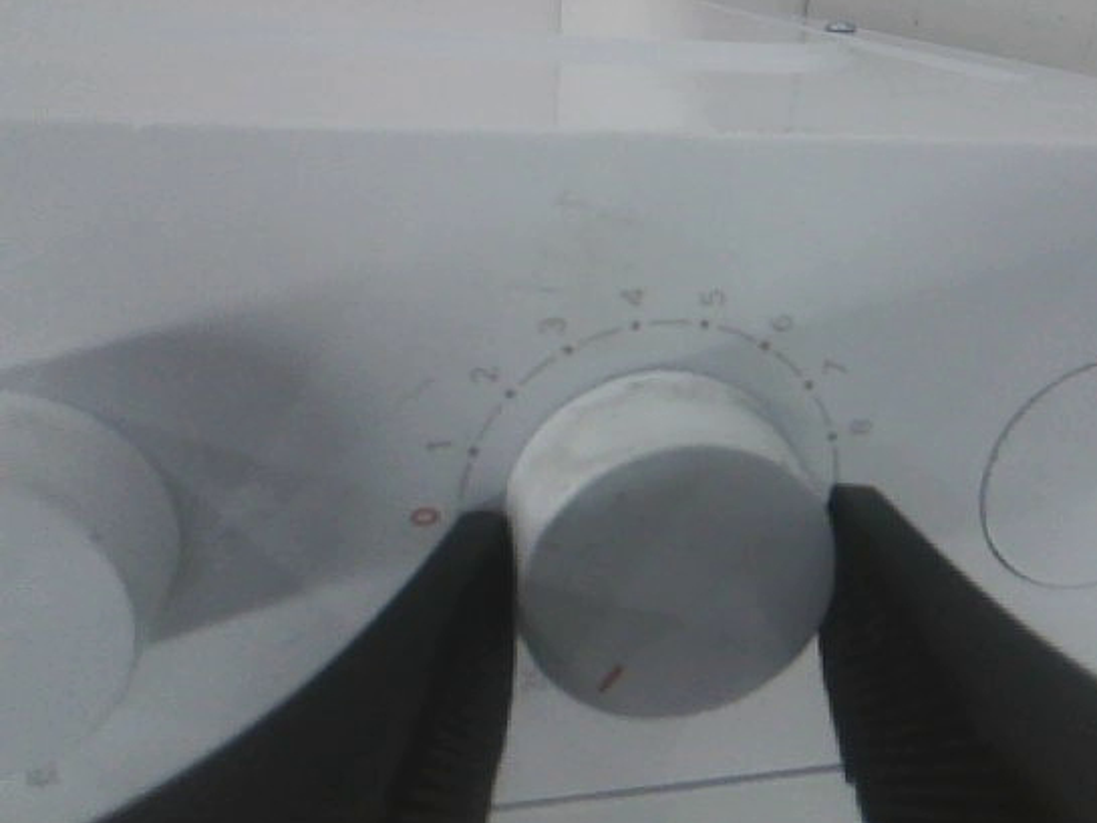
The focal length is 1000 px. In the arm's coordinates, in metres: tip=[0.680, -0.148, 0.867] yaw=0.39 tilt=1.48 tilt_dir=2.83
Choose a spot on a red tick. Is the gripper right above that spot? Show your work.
Red tick: at (616, 677)
Going straight down, the gripper lands at: (646, 574)
Offset right in the picture ≈ 0.004 m
Offset up in the picture ≈ -0.011 m
Picture right, in the arm's axes = (cos(yaw), sin(yaw)) = (cos(0.39), sin(0.39)) = (0.925, 0.380)
Picture up, in the arm's axes = (-sin(yaw), cos(yaw)) = (-0.380, 0.925)
Move = offset right × picture right + offset up × picture up = 0.004 × (0.925, 0.380) + (-0.011) × (-0.380, 0.925) = (0.008, -0.009) m
Target = tip + move = (0.680, -0.148) + (0.008, -0.009) = (0.688, -0.157) m
Distance to move = √(0.008² + (-0.009)²) = 0.012 m
Lined up (within 0.02 m)? 0.012 < 0.02, so yes
